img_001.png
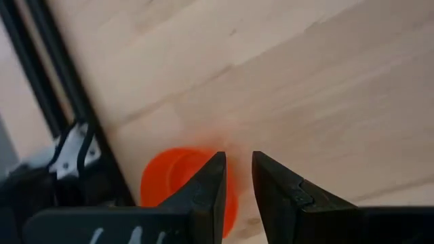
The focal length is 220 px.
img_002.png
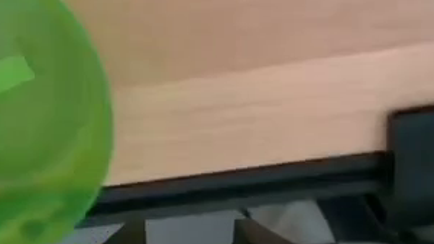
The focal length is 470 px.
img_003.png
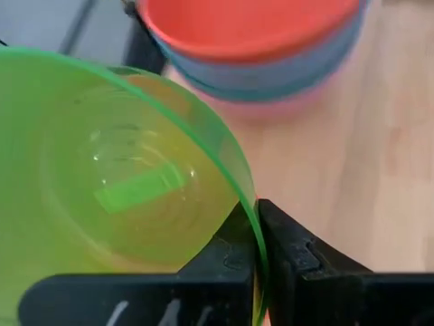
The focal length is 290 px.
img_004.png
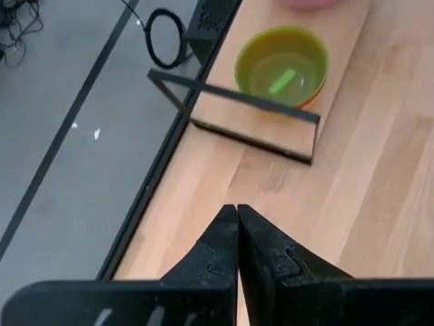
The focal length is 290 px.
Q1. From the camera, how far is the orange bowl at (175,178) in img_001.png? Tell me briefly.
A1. Roughly 274 millimeters from the viewpoint.

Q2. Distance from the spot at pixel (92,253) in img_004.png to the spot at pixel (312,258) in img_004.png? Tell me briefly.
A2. approx 1539 millimeters

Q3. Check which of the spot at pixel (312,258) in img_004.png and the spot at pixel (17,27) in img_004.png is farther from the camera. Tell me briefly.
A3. Farther: the spot at pixel (17,27) in img_004.png

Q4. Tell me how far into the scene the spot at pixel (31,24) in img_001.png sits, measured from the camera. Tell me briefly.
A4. Roughly 285 millimeters from the viewpoint.

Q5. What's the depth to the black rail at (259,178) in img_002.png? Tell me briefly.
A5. It's 215 millimeters away.

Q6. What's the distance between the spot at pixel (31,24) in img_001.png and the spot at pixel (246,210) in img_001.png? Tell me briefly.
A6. Around 366 millimeters, point to point.

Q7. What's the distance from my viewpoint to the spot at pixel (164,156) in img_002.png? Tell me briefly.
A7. 208 millimeters or so.

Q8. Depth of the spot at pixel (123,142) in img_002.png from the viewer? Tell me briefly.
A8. 202 millimeters from the camera.

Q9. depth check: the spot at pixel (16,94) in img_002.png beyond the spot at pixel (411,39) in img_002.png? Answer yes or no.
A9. no

